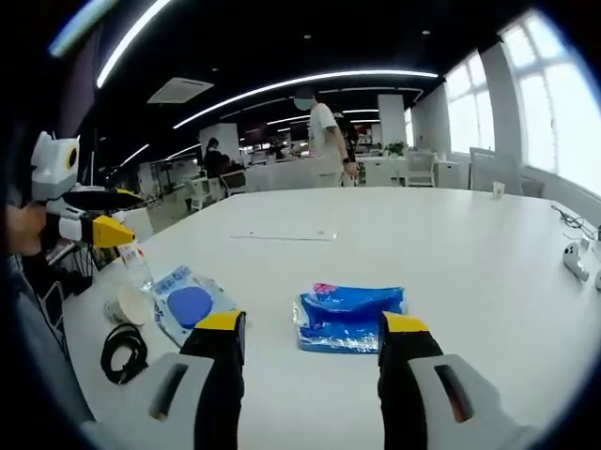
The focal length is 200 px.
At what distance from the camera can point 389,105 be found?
437.7cm

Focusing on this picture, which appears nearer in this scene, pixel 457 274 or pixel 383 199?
pixel 457 274

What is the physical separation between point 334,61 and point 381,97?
87.95 inches

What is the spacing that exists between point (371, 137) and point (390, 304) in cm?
568.6

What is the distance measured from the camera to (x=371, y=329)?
204 mm

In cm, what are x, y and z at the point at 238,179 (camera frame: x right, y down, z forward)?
(-108.3, -74.3, 283.0)

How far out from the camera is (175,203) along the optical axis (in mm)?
4393

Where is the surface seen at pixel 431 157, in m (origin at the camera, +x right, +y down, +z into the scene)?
(1.824, -1.069, 2.430)

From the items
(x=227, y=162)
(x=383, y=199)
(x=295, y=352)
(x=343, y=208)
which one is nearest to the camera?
(x=295, y=352)

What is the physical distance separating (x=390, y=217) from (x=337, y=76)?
4.054 m

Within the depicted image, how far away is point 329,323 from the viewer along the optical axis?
0.221 m

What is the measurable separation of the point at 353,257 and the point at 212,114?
6.073m

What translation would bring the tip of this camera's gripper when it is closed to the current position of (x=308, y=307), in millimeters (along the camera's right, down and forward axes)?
(-13, 42, 103)

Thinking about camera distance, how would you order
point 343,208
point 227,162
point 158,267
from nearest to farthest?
point 158,267
point 343,208
point 227,162

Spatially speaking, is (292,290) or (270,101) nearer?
(292,290)

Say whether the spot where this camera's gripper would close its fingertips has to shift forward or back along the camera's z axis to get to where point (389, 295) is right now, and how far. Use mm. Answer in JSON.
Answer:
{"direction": "forward", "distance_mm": 81}

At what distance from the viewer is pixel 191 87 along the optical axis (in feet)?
7.300

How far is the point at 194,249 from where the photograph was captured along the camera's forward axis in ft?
1.586

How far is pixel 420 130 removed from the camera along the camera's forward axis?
4.463 m

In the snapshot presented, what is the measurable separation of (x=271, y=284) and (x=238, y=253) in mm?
159

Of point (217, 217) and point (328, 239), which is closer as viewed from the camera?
point (328, 239)

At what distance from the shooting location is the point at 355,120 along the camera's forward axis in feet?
16.158

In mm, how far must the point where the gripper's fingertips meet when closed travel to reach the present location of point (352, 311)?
106

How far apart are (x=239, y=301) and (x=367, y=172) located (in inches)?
117.36

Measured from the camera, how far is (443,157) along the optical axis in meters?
2.517

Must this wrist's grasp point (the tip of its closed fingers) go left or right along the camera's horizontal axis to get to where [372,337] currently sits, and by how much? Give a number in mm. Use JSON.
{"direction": "right", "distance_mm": 61}

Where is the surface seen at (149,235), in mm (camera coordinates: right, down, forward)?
(-1736, 84, 1628)
